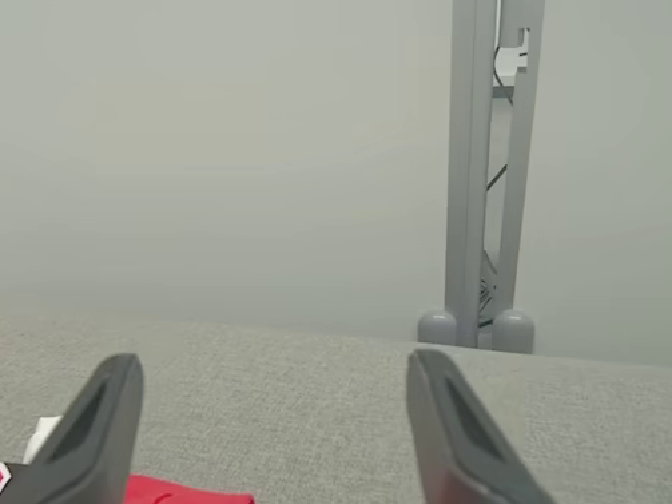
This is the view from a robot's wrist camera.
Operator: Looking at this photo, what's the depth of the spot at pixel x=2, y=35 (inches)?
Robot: Around 26.6 in.
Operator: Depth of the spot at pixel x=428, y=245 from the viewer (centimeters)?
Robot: Around 66.0 cm.
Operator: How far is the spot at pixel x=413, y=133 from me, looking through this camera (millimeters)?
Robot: Around 622 mm.
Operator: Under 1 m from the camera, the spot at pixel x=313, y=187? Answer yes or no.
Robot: Yes.
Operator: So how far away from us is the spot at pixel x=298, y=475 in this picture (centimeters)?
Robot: Around 27.2 cm.
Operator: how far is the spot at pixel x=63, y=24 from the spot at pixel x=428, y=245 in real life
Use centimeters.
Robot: Around 42.5 cm.
